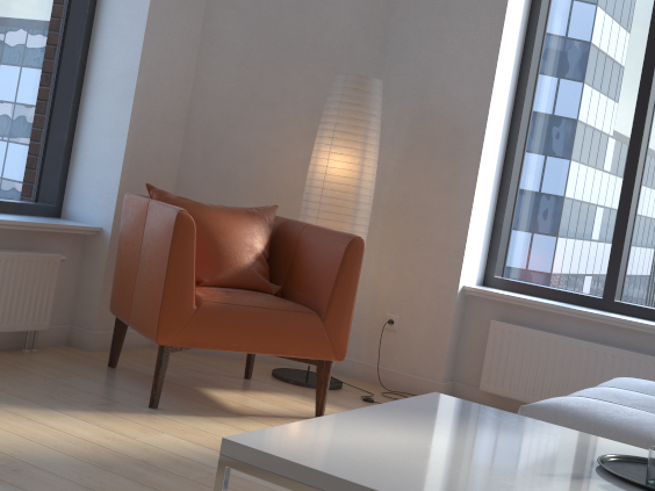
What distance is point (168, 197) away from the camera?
14.7 ft

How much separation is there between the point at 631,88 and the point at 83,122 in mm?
2806

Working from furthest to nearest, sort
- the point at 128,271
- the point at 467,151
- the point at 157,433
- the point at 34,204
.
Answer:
the point at 467,151 → the point at 34,204 → the point at 128,271 → the point at 157,433

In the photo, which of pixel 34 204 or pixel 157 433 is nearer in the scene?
pixel 157 433

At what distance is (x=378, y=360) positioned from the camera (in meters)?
5.52

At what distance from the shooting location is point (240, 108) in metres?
5.37

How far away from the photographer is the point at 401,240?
547 cm

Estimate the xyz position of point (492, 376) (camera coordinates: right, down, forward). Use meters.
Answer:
(0.82, 0.65, 5.26)

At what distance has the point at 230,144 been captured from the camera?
5380 millimetres

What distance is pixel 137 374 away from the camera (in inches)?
182

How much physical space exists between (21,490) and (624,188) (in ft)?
11.6

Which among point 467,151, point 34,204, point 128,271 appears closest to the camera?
point 128,271

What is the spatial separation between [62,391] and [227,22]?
2223 mm

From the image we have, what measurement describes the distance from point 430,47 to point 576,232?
4.06 feet

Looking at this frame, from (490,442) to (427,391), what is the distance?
9.61 feet

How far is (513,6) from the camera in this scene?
533cm

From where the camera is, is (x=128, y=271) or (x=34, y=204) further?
(x=34, y=204)

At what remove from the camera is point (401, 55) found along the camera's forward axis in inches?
217

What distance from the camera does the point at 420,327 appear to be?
5408 mm

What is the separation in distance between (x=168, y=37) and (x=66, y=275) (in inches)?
50.5

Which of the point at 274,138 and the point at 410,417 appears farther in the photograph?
the point at 274,138

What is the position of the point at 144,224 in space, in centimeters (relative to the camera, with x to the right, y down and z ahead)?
(-78, -9, 433)

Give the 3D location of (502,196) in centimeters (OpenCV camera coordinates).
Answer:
(93, -26, 558)
